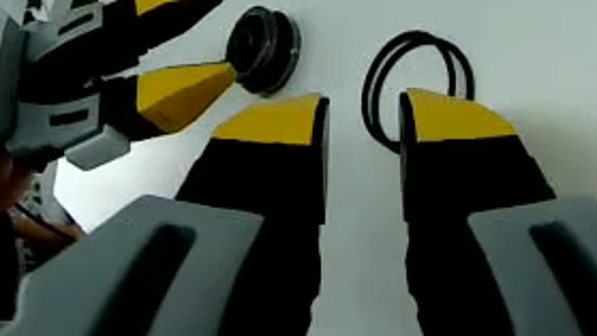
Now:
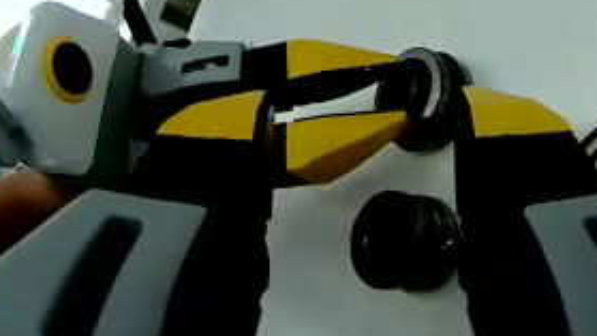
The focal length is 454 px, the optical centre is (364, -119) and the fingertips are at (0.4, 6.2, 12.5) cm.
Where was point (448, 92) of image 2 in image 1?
[275, 44]
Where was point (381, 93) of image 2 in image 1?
[232, 49]
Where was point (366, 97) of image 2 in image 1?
[216, 51]
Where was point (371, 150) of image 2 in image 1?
[215, 94]
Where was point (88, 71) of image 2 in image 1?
out of view
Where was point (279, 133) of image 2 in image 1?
[130, 85]
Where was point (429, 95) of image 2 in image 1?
[261, 45]
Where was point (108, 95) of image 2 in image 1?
[0, 55]
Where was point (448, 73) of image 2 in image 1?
[277, 27]
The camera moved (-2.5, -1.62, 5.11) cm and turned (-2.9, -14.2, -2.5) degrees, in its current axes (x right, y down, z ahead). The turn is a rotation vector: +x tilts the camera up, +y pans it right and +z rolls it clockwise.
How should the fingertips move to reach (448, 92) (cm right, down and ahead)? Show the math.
In image 1: (275, 44)
Lens distortion: too large to triangulate
Depth by eye ≈ 15.7 cm
Right of the camera ≈ 3.2 cm
Down from the camera ≈ 8.0 cm
Offset = (right, down, depth) − fingertips = (3.2, 8.0, 15.7) − (0.4, 6.2, 12.5) = (2.8, 1.8, 3.2) cm
Between the fingers? no
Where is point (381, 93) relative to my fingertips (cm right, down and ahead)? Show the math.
In image 1: (232, 49)
Lens distortion: large, but it has little effect on this depth
With the camera's turn undone = (232, 49) rotated by (2.9, 14.2, 2.5) degrees = (343, 14)
Shift in y = 14 − 93 = -79 px
Pixels from centre = 14 − (-119) = 133 px
Depth = (focal length × move down − pixels from centre × move ahead) ÷ shift = (454 × (-1.62) − 133 × 5.11) ÷ (-79) = (-735.48 − 679.63) ÷ (-79) = -1415.11 ÷ (-79) = 17.9 cm
Right of the camera ≈ 0.8 cm
Down from the camera ≈ 9.0 cm
Offset = (right, down, depth) − fingertips = (0.8, 9.0, 17.9) − (0.4, 6.2, 12.5) = (0.4, 2.8, 5.4) cm
Between the fingers? no
